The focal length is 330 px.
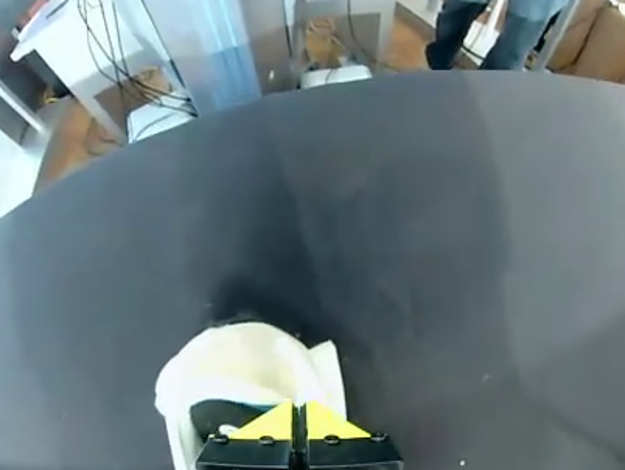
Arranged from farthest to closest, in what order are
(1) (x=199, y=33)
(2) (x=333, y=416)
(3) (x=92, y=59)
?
(3) (x=92, y=59) > (1) (x=199, y=33) > (2) (x=333, y=416)

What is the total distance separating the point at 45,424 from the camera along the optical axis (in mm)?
189

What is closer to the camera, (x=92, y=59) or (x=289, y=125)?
(x=289, y=125)

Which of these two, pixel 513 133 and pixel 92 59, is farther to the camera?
pixel 92 59

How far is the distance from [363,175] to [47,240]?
31.5 centimetres

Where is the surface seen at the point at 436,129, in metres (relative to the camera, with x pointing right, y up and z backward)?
(0.112, 0.098, -0.276)

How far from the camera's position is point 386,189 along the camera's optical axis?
10.00 inches

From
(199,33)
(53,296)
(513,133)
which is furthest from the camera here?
(199,33)

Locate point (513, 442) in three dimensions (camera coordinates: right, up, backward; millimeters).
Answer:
(153, -147, -174)

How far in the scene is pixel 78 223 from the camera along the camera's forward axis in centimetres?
26.2

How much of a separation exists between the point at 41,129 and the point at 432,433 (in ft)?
6.891

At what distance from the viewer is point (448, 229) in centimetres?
23.9

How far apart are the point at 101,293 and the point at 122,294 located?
2.3 cm

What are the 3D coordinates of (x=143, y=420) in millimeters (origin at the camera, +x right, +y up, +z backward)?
(-127, -136, -194)

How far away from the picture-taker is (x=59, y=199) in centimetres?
27.5

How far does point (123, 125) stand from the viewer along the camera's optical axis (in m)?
1.068

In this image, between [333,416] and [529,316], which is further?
[529,316]

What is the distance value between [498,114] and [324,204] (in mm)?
211

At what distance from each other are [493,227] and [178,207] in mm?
259

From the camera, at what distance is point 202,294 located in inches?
9.03

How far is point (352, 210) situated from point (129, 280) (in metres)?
0.186

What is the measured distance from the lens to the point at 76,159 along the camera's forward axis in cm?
128.4

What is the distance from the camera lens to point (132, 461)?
18.1 cm
